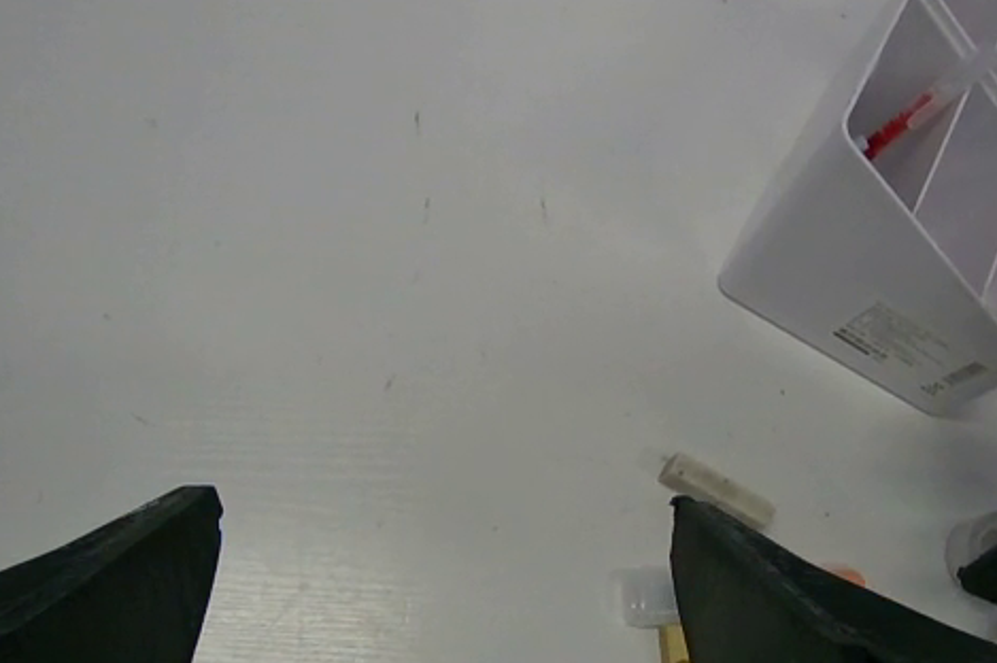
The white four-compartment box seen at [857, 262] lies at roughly 38 centimetres from the camera.
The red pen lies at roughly 39 centimetres from the camera.
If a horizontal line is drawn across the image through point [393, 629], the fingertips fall above it.
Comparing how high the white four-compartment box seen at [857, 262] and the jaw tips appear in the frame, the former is higher.
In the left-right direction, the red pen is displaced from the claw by 21 centimetres right.
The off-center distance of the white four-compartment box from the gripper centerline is 18 centimetres right.
